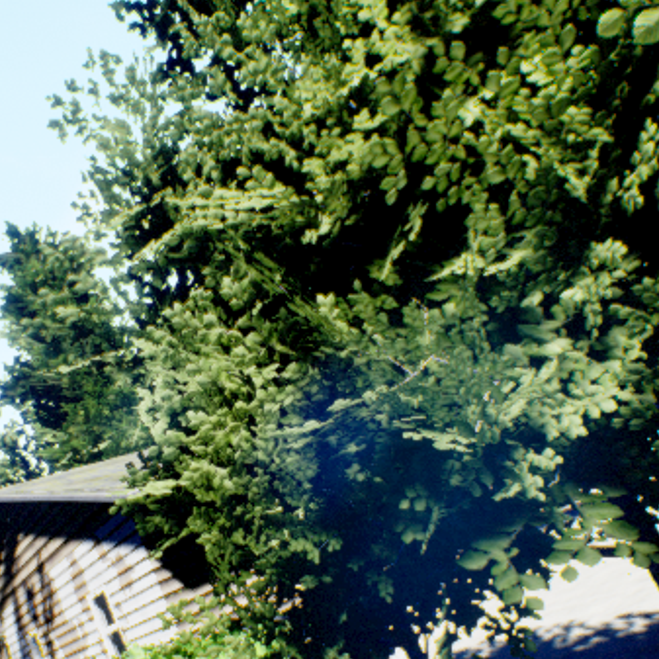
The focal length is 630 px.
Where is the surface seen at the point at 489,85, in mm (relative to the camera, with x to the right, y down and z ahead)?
(544, -852, 2572)

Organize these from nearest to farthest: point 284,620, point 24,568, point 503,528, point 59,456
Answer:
1. point 503,528
2. point 284,620
3. point 24,568
4. point 59,456

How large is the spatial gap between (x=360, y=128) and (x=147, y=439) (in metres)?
3.05

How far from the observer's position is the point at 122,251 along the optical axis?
5.13m

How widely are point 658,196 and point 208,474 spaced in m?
2.22

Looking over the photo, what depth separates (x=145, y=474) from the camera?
481cm

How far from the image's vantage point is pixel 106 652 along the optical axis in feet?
36.1

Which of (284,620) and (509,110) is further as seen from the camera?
(284,620)

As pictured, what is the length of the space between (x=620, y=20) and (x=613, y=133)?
159 cm

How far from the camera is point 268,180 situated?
395 cm

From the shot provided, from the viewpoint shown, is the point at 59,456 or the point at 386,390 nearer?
the point at 386,390

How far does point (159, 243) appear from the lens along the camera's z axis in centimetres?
484

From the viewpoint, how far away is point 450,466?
312 centimetres

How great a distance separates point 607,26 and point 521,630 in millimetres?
2818

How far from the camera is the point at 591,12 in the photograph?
101 inches

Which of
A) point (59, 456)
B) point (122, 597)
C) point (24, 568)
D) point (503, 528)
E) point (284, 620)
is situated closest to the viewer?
point (503, 528)

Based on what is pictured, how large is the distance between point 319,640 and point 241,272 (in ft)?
8.39

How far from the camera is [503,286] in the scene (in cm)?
310

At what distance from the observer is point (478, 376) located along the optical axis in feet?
8.99

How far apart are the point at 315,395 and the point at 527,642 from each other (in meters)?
1.73

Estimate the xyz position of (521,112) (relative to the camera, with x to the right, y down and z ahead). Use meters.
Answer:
(0.69, -0.79, 2.70)

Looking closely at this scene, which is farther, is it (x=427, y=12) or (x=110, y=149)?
(x=110, y=149)

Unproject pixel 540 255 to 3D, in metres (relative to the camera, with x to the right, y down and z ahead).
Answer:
(0.85, -0.28, 2.89)
